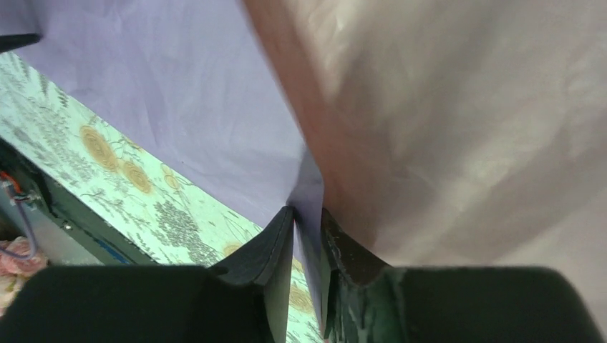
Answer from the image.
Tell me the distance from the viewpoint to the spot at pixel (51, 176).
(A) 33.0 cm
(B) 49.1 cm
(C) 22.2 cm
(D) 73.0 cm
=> A
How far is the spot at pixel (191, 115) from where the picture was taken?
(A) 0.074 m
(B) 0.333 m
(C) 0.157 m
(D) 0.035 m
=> C
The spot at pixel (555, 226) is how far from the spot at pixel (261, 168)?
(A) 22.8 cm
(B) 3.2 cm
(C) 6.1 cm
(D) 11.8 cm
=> D
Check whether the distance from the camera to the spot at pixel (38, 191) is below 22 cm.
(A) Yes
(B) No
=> B
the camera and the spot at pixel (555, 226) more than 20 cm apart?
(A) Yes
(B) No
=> B
